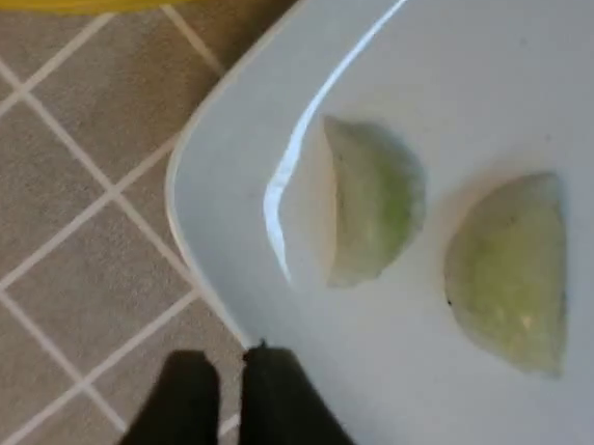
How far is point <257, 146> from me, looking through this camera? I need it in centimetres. Depth: 25.8 centimetres.
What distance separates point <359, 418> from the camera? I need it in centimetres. Looks like 28.3 centimetres.
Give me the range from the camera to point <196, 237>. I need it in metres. Close to 0.253 metres.
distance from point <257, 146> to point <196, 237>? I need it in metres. Somewhere around 0.030 metres.
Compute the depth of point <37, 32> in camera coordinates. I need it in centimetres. Somewhere near 25.7 centimetres.
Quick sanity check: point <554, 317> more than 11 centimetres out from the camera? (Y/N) Y.
